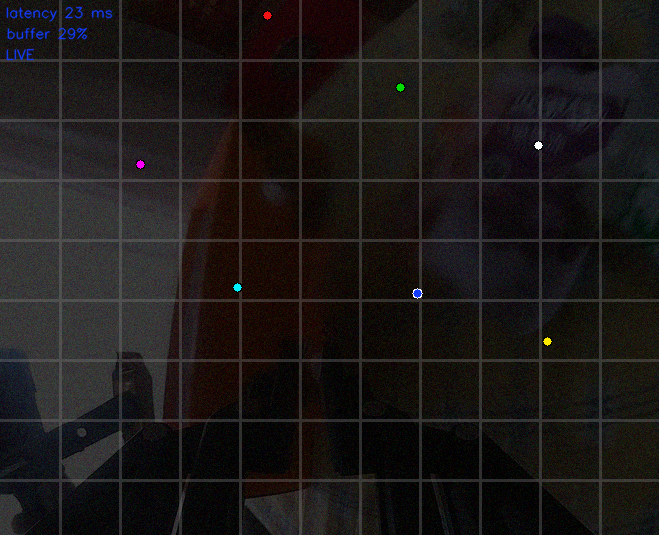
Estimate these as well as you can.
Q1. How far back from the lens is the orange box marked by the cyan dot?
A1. 15.6 cm.

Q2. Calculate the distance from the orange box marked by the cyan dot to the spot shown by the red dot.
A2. 54.9 cm.

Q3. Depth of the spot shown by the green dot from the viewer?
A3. 16.9 cm.

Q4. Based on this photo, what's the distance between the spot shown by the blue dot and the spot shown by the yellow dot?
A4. 6.4 cm.

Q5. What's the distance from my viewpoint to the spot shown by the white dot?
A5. 7.4 cm.

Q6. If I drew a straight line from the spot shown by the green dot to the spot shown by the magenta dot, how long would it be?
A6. 37.6 cm.

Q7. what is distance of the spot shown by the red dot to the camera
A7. 41.1 cm.

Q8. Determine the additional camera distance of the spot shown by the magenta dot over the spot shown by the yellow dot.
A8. 28.3 cm.

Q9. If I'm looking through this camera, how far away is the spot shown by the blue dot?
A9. 13.2 cm.

